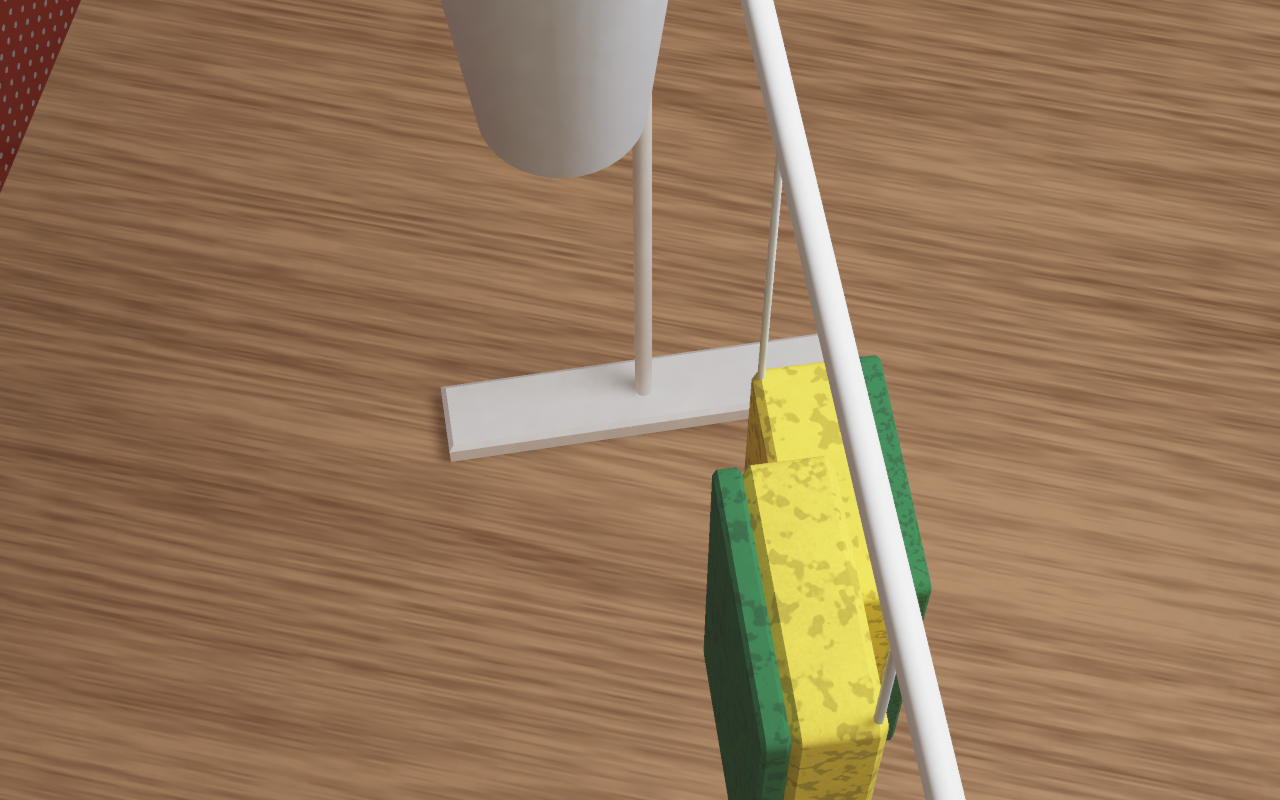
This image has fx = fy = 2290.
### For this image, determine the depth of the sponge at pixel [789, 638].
Approximately 45cm.

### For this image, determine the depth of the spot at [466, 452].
Approximately 91cm.

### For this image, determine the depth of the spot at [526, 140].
Approximately 59cm.

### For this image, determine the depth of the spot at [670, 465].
Approximately 91cm.

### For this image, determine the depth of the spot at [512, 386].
Approximately 91cm.

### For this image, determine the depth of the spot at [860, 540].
Approximately 52cm.

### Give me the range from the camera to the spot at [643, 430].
Approximately 91cm.

